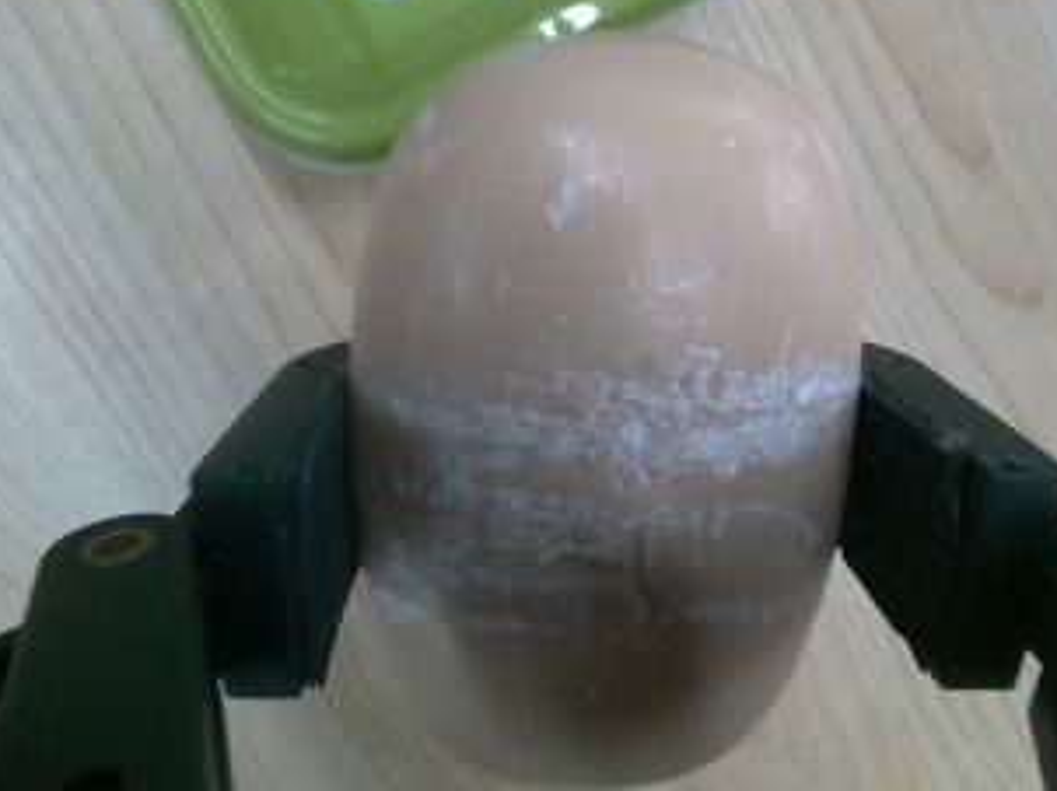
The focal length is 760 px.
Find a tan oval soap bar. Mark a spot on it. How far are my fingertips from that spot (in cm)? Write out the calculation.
Where the fingertips would meet: pixel (611, 429), depth ~ 11.2 cm
Tan oval soap bar: pixel (607, 344), depth ~ 6.3 cm
Forward = object depth - fingertip depth = 6.3 - 11.2 = -4.9 cm
Right of the fingertips ~ -0.4 cm
Down from the fingertips ~ -1.1 cm
Total distance = sqrt(forward**2 + right**2 + down**2) = sqrt((-4.9)**2 + (-0.4)**2 + (-1.1)**2) = 5.0 cm
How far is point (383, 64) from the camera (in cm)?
10.6
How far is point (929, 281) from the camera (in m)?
0.156
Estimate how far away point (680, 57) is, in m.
0.066
